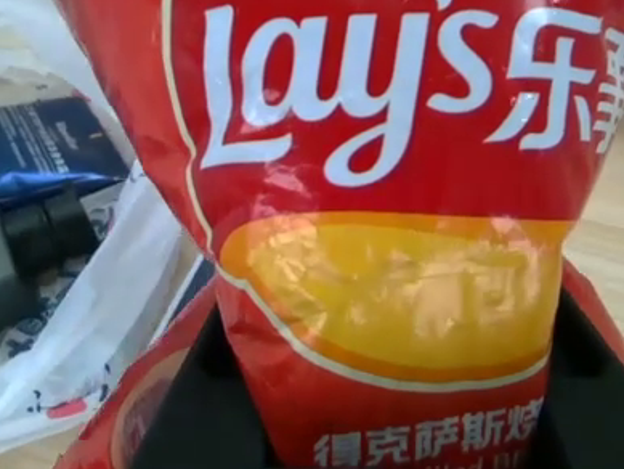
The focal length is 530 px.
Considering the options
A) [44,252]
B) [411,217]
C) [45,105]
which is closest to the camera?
[411,217]

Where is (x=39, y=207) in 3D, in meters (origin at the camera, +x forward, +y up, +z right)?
(0.258, 0.012, -0.128)

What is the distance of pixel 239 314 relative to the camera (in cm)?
6.7

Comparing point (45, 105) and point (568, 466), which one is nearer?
point (568, 466)

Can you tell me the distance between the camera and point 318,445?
69mm

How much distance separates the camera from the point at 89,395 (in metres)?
0.214

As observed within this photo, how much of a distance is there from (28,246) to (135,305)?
0.085 metres

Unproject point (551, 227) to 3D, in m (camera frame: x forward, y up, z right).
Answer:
(0.063, 0.001, 0.030)

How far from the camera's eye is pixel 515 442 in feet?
0.235

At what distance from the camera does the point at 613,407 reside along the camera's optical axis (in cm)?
7.2

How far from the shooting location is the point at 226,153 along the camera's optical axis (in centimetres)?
6.2

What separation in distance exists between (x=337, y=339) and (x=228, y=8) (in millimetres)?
39

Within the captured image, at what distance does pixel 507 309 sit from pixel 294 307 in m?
0.026

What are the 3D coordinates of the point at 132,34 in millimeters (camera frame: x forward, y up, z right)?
(62, 23, -20)

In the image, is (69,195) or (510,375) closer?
(510,375)

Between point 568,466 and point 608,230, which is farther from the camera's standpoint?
point 608,230

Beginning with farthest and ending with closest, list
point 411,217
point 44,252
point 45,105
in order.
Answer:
point 45,105
point 44,252
point 411,217

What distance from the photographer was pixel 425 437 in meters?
0.068

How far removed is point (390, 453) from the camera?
6.8cm

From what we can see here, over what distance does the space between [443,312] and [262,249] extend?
2.3cm

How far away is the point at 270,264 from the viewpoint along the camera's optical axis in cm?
6.2

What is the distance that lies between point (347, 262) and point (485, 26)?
0.030 meters
